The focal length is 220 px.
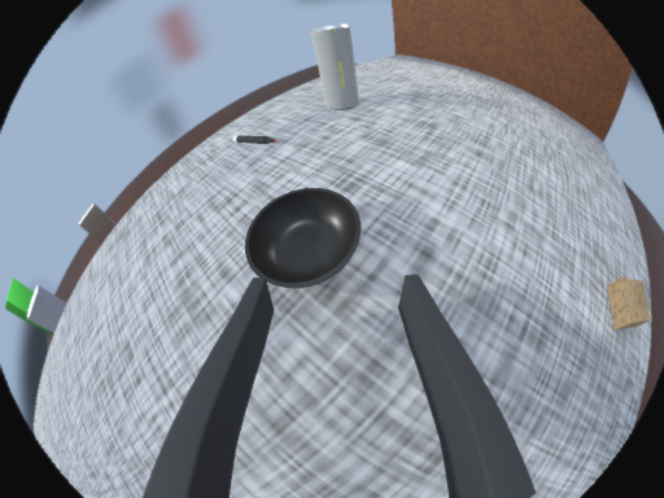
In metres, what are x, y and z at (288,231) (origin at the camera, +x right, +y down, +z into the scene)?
(-0.034, -0.014, 0.169)

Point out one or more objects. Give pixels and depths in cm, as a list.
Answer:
- can (336, 66): 22.2 cm
- pen (254, 139): 25.9 cm
- bowl (302, 237): 16.4 cm

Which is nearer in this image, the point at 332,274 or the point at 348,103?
the point at 332,274

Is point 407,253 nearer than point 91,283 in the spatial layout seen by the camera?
Yes

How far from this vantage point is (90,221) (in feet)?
2.76

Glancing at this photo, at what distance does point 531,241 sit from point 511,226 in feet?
0.08

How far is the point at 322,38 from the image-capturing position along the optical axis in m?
0.19

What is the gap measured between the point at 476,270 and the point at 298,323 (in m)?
0.13

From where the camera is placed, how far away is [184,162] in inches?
11.61

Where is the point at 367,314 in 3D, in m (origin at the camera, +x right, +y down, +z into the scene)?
(0.022, 0.041, 0.131)

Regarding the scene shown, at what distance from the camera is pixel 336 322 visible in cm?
13.2

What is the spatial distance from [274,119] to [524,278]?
38.2 centimetres

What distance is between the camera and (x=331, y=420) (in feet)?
0.33

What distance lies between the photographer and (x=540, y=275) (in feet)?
0.39

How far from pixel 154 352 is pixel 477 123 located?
1.548ft

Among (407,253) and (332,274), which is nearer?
(332,274)

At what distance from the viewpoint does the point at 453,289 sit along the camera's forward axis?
0.423 ft

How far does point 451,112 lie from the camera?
25.5 centimetres
